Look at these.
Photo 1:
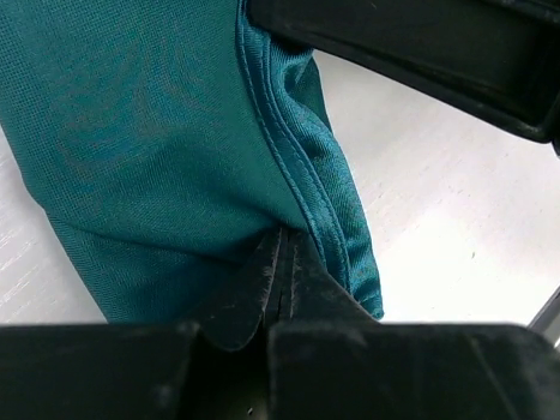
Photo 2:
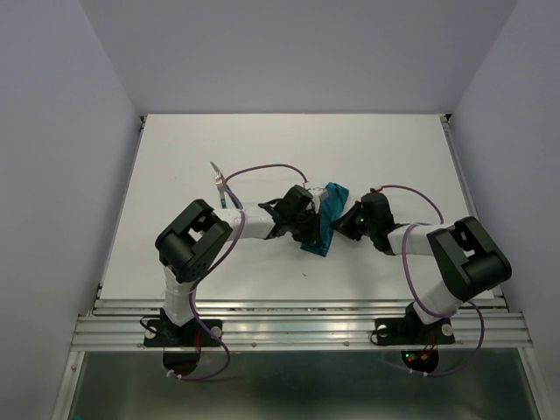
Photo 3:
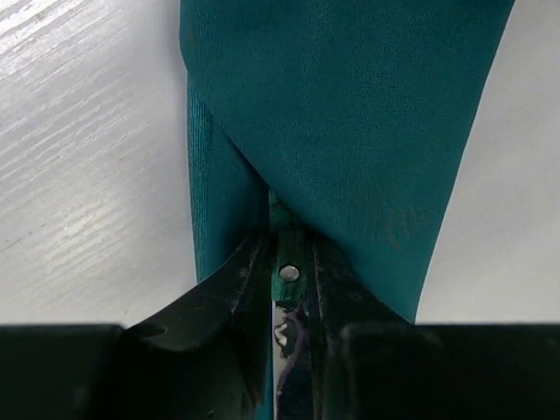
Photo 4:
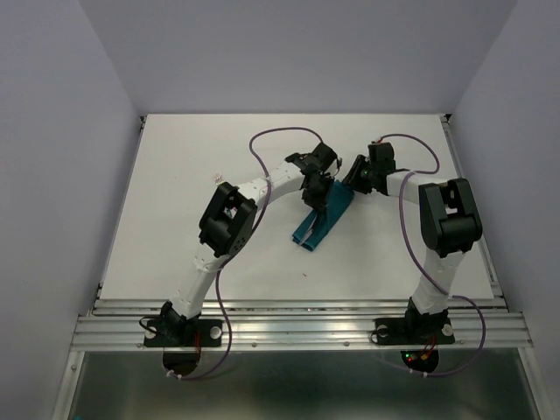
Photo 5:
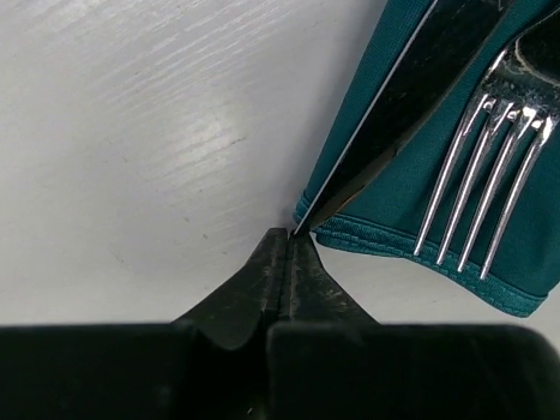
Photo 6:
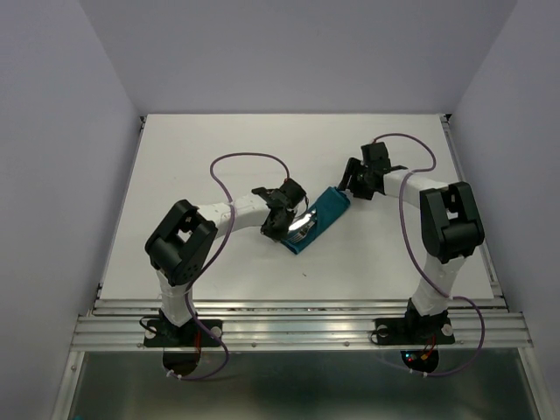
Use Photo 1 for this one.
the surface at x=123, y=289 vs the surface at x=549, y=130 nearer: The surface at x=549, y=130
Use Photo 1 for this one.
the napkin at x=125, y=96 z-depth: 11.4 cm
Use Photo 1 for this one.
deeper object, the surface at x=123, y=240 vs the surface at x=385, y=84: The surface at x=385, y=84
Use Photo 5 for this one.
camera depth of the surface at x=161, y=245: 16.2 cm
